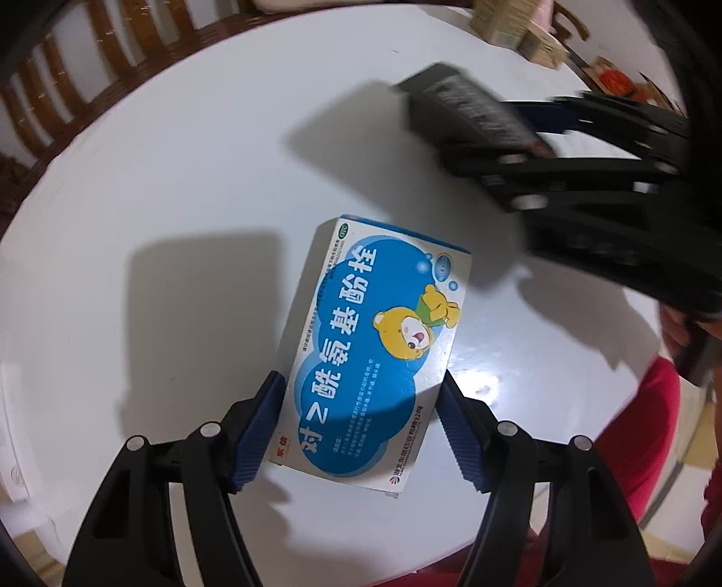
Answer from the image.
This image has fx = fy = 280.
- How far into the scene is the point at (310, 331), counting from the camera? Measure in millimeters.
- about 106 mm
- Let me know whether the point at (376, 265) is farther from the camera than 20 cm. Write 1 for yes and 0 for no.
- 0
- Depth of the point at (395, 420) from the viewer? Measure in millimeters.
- about 102 mm
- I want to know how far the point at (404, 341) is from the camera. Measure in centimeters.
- about 10.6 cm
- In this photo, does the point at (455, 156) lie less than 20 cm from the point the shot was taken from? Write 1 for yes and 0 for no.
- 1
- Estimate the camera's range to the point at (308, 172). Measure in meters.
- about 0.142 m
